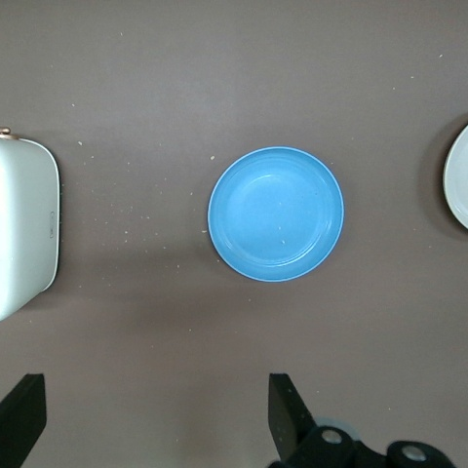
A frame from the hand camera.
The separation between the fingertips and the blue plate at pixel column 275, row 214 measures 441 mm.
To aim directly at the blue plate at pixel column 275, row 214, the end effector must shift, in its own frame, up.
